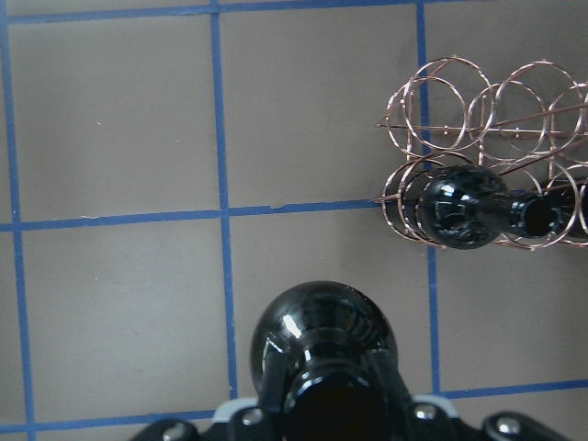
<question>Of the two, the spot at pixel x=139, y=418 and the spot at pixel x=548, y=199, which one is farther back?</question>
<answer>the spot at pixel x=139, y=418</answer>
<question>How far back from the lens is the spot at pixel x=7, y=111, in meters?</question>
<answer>0.490 m</answer>
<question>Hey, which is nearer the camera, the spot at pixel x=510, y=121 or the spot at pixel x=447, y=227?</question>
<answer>the spot at pixel x=447, y=227</answer>
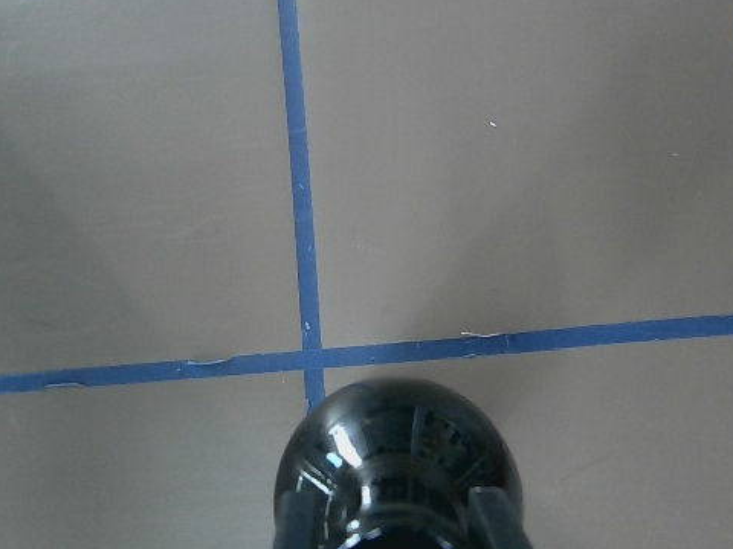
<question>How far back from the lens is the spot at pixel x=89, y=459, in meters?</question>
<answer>0.365 m</answer>
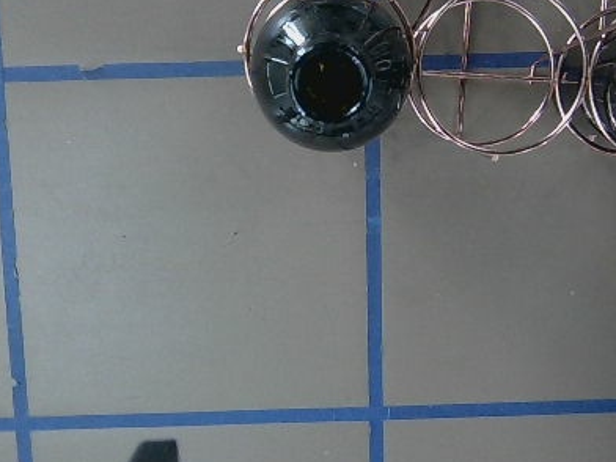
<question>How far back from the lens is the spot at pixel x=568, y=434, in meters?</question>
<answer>0.512 m</answer>
